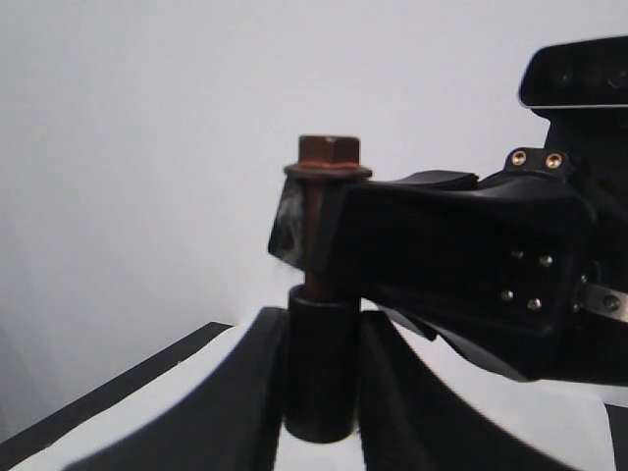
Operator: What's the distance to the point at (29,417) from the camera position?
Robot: 48.2 inches.
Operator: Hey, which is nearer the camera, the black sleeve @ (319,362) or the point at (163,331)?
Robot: The black sleeve @ (319,362).
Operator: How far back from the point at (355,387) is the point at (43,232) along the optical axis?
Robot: 37.7 inches.
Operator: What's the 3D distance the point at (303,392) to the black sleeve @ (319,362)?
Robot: 0.3 inches.
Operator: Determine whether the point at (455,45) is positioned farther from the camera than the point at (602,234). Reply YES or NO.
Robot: YES.
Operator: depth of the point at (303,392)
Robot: 4.3 inches.
